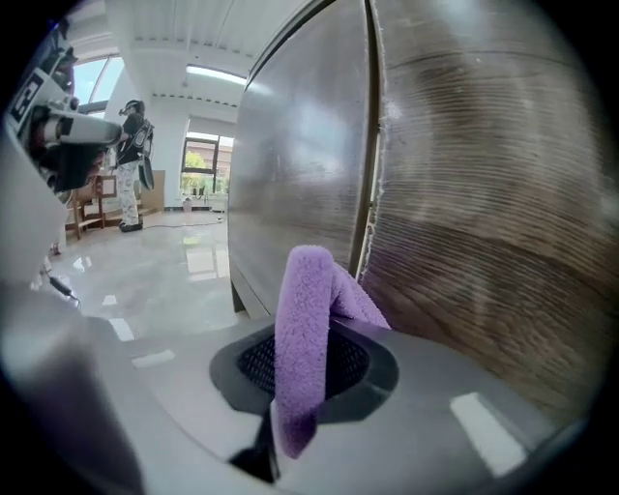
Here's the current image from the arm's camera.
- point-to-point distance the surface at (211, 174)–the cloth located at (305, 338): 4.7 meters
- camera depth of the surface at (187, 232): 1.3 meters
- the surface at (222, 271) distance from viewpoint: 0.7 meters
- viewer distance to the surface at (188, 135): 2.7 meters
